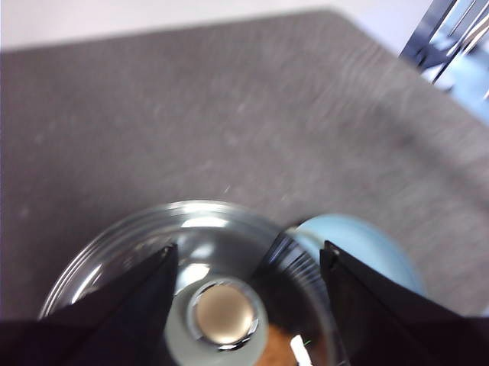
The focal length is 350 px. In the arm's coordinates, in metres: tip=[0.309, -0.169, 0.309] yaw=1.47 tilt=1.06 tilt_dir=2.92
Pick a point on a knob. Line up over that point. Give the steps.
Knob: at (222, 316)
Going straight down, the gripper lands at: (214, 336)
Error right in the image: about 0.005 m
Error up in the image: about 0.013 m
Image right, in the arm's axes = (cos(yaw), sin(yaw)) = (cos(1.47), sin(1.47)) = (0.101, 0.995)
Image up, in the arm's axes = (-sin(yaw), cos(yaw)) = (-0.995, 0.101)
Move = error right * image right + error up * image up = 0.005 * (0.101, 0.995) + 0.013 * (-0.995, 0.101) = (-0.012, 0.006) m
Target = tip + move = (0.309, -0.169) + (-0.012, 0.006) = (0.297, -0.163) m
Length of the move = sqrt((-0.012)^2 + 0.006^2) = 0.013 m
Lined up to begin with (within 0.02 m)? 0.013 < 0.02, so yes
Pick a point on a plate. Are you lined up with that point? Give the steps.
Plate: at (359, 247)
Going straight down, the gripper lands at: (214, 336)
Error right in the image: about 0.227 m
Error up in the image: about 0.191 m
Image right, in the arm's axes = (cos(yaw), sin(yaw)) = (cos(1.47), sin(1.47)) = (0.101, 0.995)
Image up, in the arm's axes = (-sin(yaw), cos(yaw)) = (-0.995, 0.101)
Move = error right * image right + error up * image up = 0.227 * (0.101, 0.995) + 0.191 * (-0.995, 0.101) = (-0.167, 0.245) m
Target = tip + move = (0.309, -0.169) + (-0.167, 0.245) = (0.142, 0.076) m
Length of the move = sqrt((-0.167)^2 + 0.245^2) = 0.297 m
Lined up (within 0.02 m)? 0.297 >= 0.02, so no
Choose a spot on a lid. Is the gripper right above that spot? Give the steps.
Lid: at (184, 237)
Going straight down, the gripper lands at: (214, 336)
Error right in the image: about -0.027 m
Error up in the image: about 0.119 m
Image right, in the arm's axes = (cos(yaw), sin(yaw)) = (cos(1.47), sin(1.47)) = (0.101, 0.995)
Image up, in the arm's axes = (-sin(yaw), cos(yaw)) = (-0.995, 0.101)
Move = error right * image right + error up * image up = -0.027 * (0.101, 0.995) + 0.119 * (-0.995, 0.101) = (-0.121, -0.015) m
Target = tip + move = (0.309, -0.169) + (-0.121, -0.015) = (0.188, -0.184) m
Length of the move = sqrt((-0.121)^2 + (-0.015)^2) = 0.122 m
Lined up (within 0.02 m)? 0.122 >= 0.02, so no
